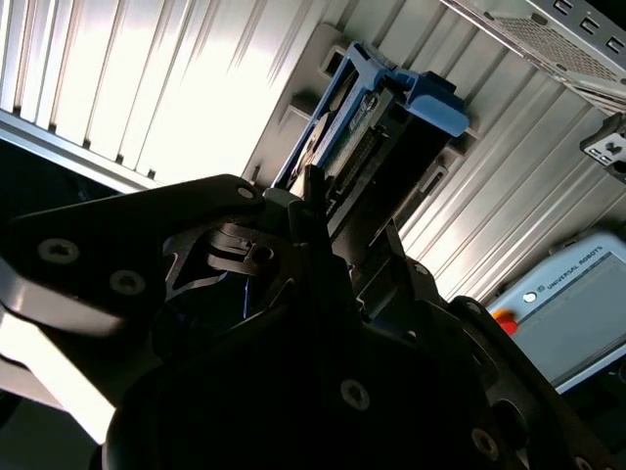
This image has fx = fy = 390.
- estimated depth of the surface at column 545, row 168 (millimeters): 460
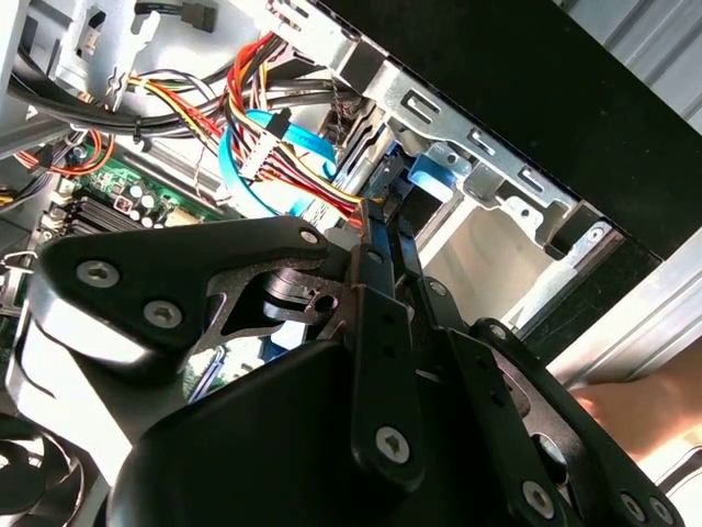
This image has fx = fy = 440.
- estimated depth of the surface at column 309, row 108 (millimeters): 287
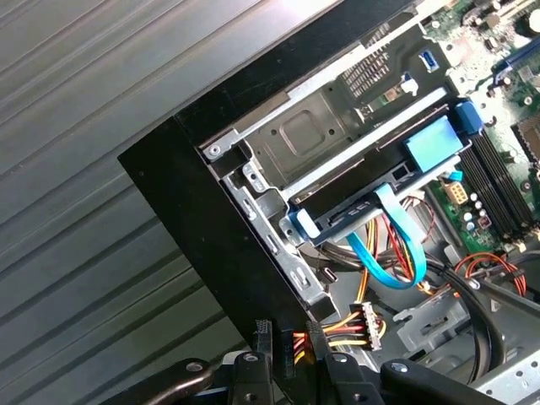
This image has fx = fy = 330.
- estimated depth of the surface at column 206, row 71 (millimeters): 328
